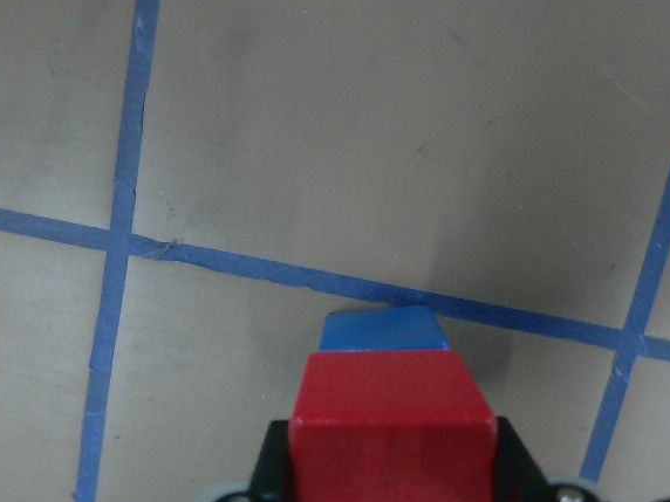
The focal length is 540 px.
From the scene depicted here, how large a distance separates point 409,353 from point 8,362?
200 millimetres

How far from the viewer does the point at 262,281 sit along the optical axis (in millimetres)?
247

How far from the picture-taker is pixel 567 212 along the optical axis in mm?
236

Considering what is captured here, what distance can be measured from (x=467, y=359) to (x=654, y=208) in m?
0.11

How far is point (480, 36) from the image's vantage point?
225mm

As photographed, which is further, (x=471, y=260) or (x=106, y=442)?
(x=106, y=442)

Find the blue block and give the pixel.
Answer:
[382, 328]

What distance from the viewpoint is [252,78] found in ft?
0.76

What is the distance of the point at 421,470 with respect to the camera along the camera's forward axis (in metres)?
0.12

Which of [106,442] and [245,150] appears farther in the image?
[106,442]

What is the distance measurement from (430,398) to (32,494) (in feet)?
0.78

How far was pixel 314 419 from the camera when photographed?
0.13 metres

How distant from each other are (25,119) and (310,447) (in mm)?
200

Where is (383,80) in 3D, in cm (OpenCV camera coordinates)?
(2.1, -7.3, 22.9)

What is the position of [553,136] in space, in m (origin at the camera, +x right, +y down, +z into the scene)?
(0.094, -0.050, 0.231)

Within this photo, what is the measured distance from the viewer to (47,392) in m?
0.26

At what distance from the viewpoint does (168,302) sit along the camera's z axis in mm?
250
